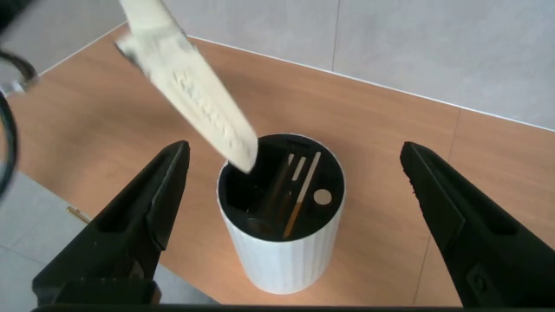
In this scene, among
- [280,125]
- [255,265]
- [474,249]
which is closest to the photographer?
[474,249]

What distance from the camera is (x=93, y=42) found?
3.026 feet

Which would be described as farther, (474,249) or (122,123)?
(122,123)

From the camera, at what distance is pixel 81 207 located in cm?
57.8

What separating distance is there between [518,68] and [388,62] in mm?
231

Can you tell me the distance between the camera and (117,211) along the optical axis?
91 mm

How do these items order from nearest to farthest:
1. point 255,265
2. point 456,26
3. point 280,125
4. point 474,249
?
1. point 474,249
2. point 255,265
3. point 456,26
4. point 280,125

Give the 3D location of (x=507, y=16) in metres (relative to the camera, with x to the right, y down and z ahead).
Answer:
(0.389, -0.235, 0.470)

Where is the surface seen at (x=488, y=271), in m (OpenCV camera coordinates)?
(0.061, 0.033, 0.080)

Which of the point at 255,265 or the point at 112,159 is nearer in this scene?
the point at 255,265

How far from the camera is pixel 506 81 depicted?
540mm

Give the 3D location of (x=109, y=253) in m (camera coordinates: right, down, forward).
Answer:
(-0.045, 0.027, 0.076)

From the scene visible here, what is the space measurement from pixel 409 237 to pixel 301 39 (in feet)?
1.70

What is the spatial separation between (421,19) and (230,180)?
0.49m

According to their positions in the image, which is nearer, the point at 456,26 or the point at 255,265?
the point at 255,265

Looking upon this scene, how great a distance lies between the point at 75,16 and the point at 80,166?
0.52 metres

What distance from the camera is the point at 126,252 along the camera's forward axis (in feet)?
0.26

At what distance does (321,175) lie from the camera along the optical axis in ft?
1.09

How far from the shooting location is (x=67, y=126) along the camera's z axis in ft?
2.47

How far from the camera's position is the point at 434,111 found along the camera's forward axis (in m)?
0.63

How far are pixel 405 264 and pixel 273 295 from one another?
8.56 inches

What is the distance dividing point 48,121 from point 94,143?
20.3 cm

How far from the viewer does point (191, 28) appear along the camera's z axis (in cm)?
87.4
